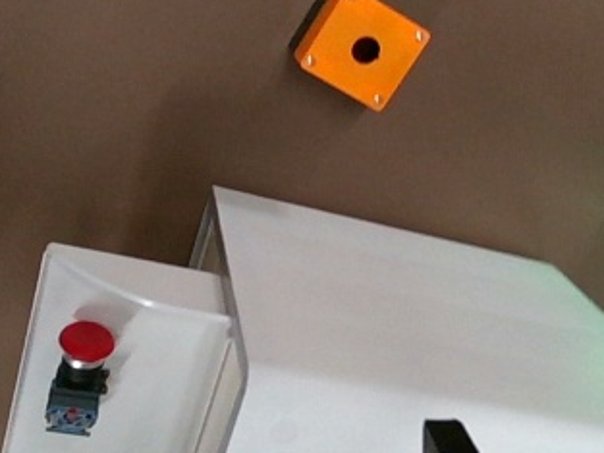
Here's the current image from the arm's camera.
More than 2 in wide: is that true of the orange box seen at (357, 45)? yes
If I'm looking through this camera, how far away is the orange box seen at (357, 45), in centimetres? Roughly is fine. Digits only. 58
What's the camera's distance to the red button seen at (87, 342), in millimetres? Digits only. 515
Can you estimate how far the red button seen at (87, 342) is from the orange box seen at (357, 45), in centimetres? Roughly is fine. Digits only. 30
